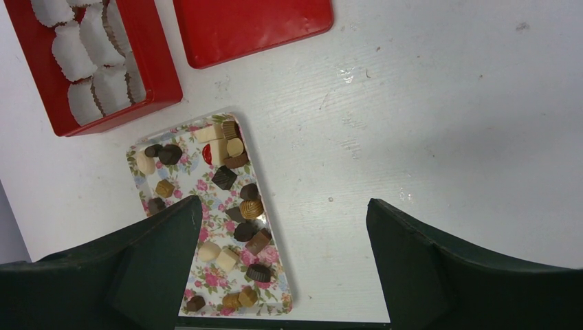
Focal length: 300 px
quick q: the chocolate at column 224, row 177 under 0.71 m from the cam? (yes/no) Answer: Yes.
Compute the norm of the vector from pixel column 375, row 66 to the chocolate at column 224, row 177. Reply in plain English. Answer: From pixel column 375, row 66 to the chocolate at column 224, row 177 it is 0.236 m.
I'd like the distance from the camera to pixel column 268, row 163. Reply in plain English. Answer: Along the camera's viewing axis, pixel column 268, row 163 is 0.400 m out.
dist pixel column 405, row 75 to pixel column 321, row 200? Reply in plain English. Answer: Pixel column 321, row 200 lies at a distance from pixel column 405, row 75 of about 0.177 m.
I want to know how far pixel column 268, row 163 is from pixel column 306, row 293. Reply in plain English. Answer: The distance of pixel column 268, row 163 from pixel column 306, row 293 is about 0.191 m.
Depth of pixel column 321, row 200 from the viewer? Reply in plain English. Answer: Pixel column 321, row 200 has a depth from the camera of 0.384 m.
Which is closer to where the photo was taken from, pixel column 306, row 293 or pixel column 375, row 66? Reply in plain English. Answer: For pixel column 306, row 293 versus pixel column 375, row 66, closer to the camera is pixel column 375, row 66.
